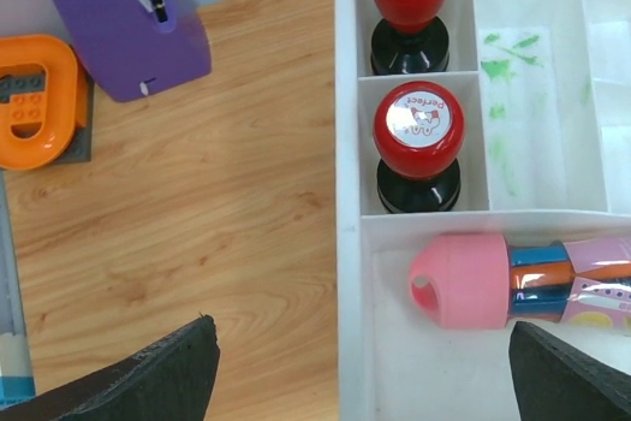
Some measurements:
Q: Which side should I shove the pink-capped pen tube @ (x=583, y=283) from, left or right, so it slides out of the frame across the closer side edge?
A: left
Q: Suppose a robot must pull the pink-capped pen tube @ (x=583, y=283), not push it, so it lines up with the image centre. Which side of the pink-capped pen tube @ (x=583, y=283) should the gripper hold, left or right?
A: left
